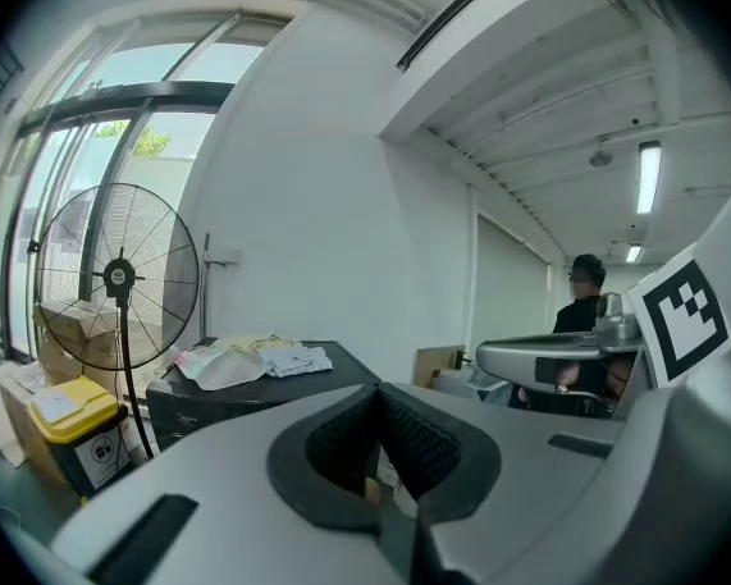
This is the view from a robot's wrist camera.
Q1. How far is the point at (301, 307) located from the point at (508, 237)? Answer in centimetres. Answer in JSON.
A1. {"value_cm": 298.8}

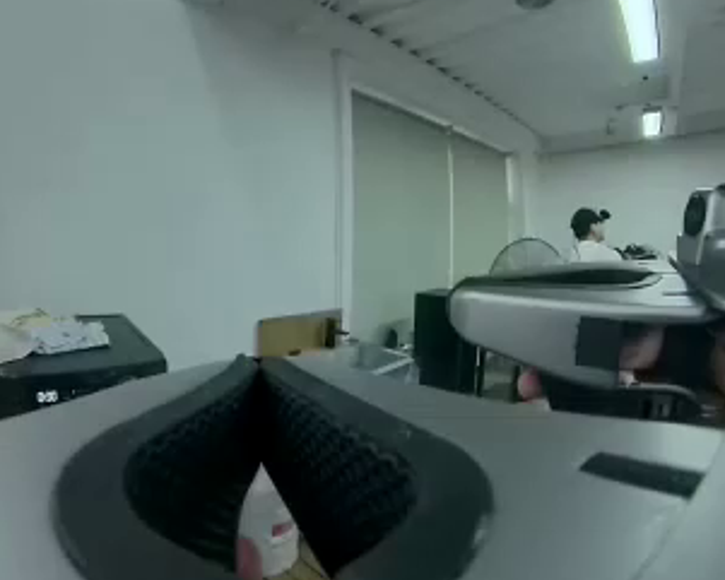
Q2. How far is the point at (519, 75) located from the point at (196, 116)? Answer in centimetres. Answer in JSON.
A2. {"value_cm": 301.7}

